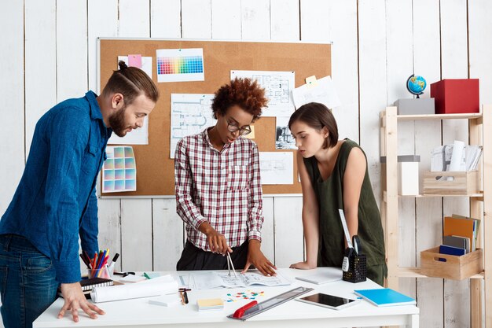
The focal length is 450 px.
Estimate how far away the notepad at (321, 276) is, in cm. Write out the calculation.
Edge pixels: (295, 278), (341, 272)
Actual span ≈ 18.9 cm
Span in the image = √((341 - 295)² + (278 - 272)²) = 46 px
Depth = focal length × actual span / span in the image = 450 × 18.9 / 46 = 184.9 cm
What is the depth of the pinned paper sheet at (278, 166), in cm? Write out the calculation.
Edge pixels: (260, 168), (293, 168)
Actual span ≈ 22.5 cm
Span in the image = 293 - 260 = 33 px
Depth = focal length × actual span / span in the image = 450 × 22.5 / 33 = 306.8 cm
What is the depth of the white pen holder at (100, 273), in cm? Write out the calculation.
Edge pixels: (88, 271), (113, 272)
Actual span ≈ 9.6 cm
Span in the image = √((113 - 88)² + (272 - 271)²) = 25 px
Depth = focal length × actual span / span in the image = 450 × 9.6 / 25 = 172.8 cm
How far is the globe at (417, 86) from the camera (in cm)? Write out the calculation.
Edge pixels: (416, 75), (416, 98)
Actual span ≈ 15.0 cm
Span in the image = 98 - 75 = 23 px
Depth = focal length × actual span / span in the image = 450 × 15.0 / 23 = 293.5 cm
